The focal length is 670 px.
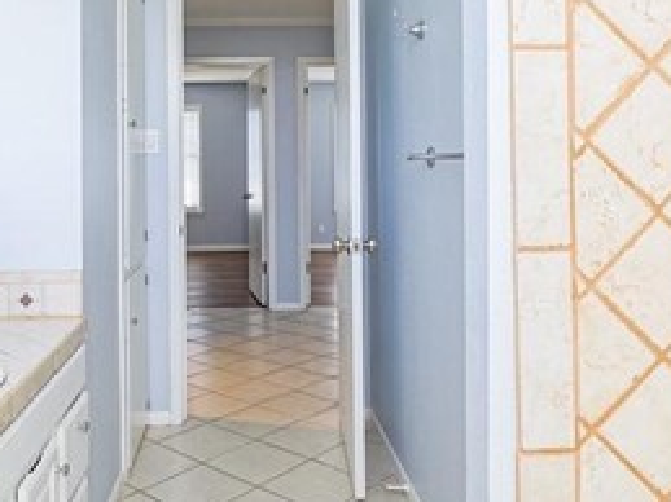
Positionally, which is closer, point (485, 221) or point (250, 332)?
point (485, 221)

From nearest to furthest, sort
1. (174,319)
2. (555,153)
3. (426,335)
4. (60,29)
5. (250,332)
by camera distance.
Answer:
(555,153)
(60,29)
(426,335)
(174,319)
(250,332)

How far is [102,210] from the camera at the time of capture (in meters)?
2.11

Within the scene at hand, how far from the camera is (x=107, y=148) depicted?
2.19 m

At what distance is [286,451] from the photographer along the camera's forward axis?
117 inches

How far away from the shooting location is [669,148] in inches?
43.0

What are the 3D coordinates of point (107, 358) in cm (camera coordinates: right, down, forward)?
(-78, 35, 220)

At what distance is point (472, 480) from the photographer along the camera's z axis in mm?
1173

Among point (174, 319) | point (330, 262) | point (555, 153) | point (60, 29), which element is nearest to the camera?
point (555, 153)

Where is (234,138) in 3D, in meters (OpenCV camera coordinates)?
(-1.51, -1.65, 9.41)

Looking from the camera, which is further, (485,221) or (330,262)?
(330,262)

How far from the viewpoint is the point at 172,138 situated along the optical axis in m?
3.16

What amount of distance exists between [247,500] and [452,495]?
0.83 m

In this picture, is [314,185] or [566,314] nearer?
[566,314]

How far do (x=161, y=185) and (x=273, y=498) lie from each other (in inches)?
58.7

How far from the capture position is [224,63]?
227 inches

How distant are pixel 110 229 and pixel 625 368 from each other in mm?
1674

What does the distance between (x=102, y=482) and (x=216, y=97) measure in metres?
7.78

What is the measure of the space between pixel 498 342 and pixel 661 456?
0.31 m

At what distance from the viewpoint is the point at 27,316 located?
1780mm

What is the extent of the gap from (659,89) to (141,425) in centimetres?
254

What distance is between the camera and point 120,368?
2.38 metres

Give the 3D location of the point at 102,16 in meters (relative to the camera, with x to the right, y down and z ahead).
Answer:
(-0.77, -0.77, 2.05)
